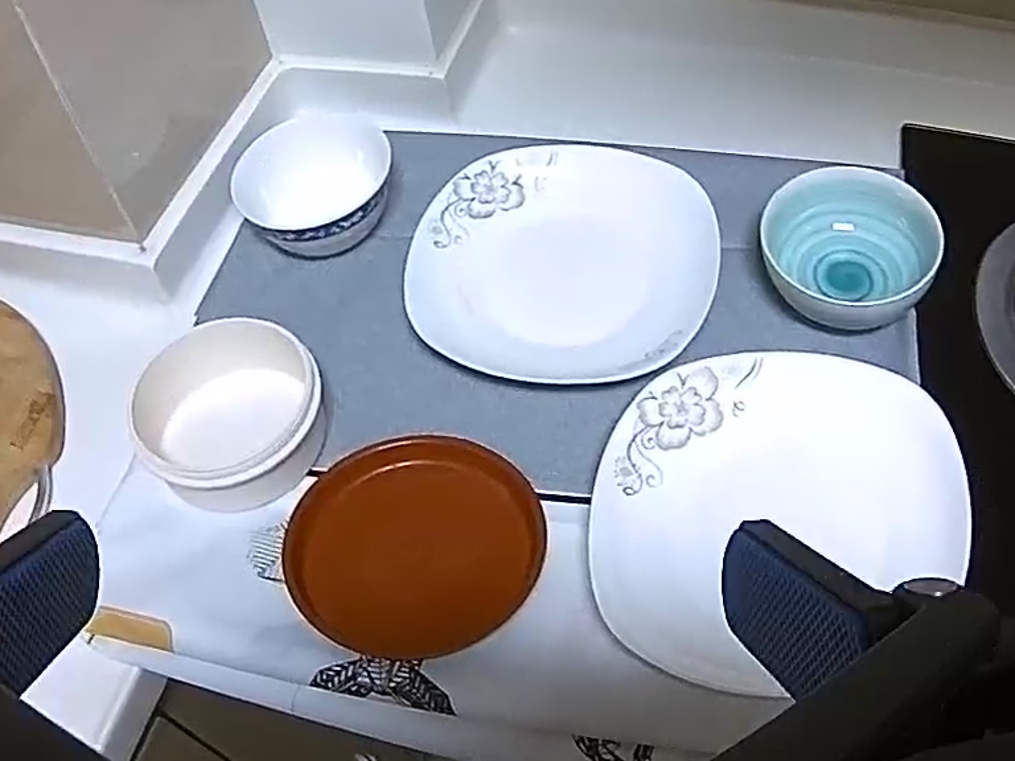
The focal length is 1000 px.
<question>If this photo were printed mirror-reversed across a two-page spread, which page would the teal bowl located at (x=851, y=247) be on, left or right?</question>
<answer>left</answer>
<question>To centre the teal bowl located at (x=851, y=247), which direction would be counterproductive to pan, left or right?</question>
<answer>left</answer>
